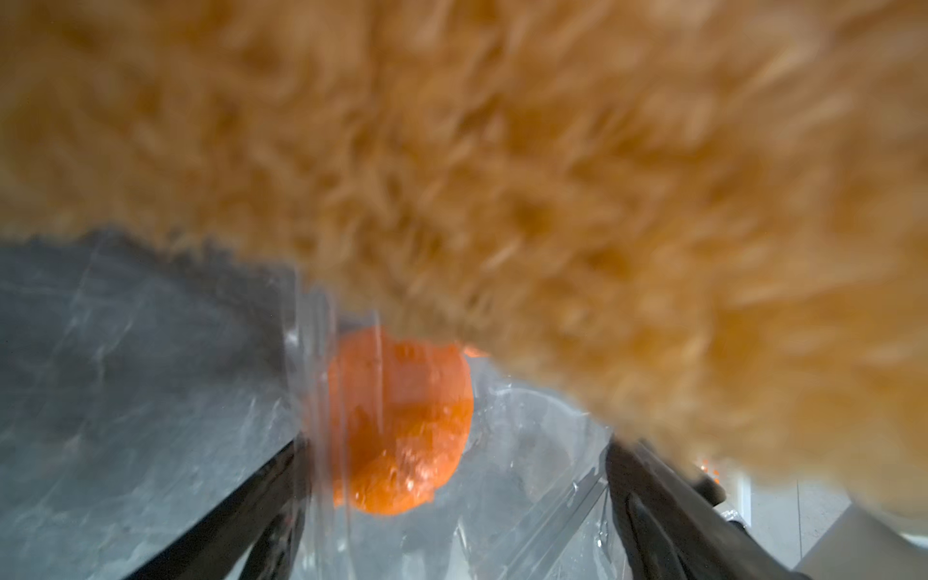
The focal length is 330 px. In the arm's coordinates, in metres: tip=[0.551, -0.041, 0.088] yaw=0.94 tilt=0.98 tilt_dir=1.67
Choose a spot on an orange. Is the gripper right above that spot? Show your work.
Orange: at (402, 422)
Where the gripper would land: (414, 442)
Gap right in the image ~ -0.002 m
Gap up in the image ~ 0.006 m
Image right, in the arm's axes = (cos(yaw), sin(yaw)) = (cos(0.94), sin(0.94)) = (0.590, 0.808)
Image up, in the arm's axes = (-sin(yaw), cos(yaw)) = (-0.808, 0.590)
Move = gap right * image right + gap up * image up = -0.002 * (0.590, 0.808) + 0.006 * (-0.808, 0.590) = (-0.006, 0.002) m
Target = tip + move = (0.551, -0.041) + (-0.006, 0.002) = (0.545, -0.039) m
Length of the move = sqrt((-0.006)**2 + 0.002**2) = 0.006 m
Lined up (within 0.02 m)? 0.006 < 0.02, so yes
